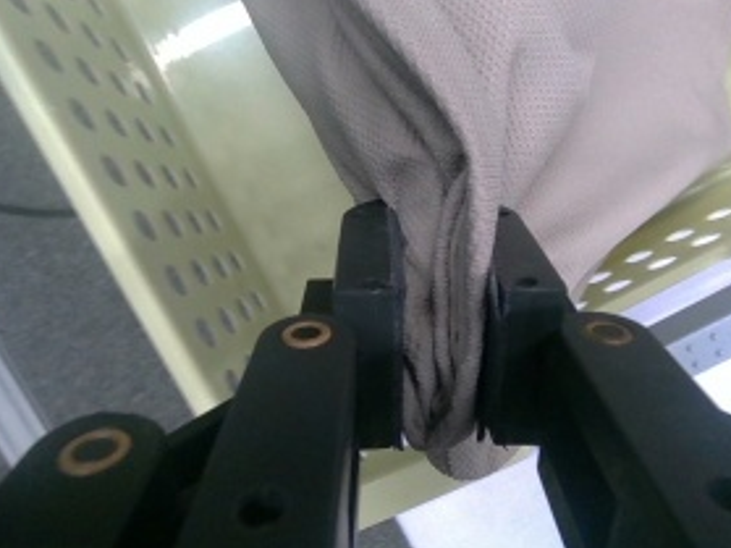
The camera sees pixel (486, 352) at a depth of 9 centimetres.
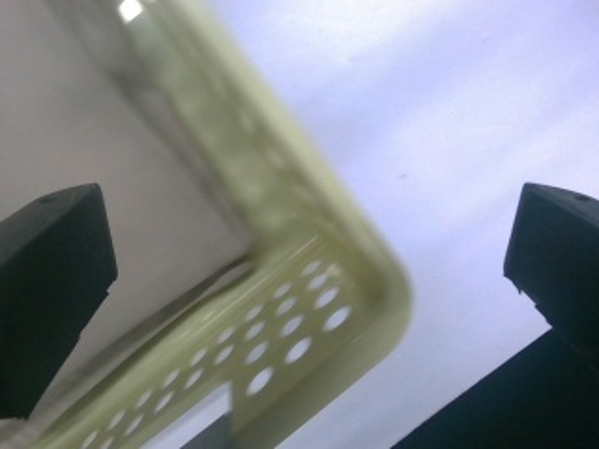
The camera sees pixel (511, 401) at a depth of 21 centimetres.
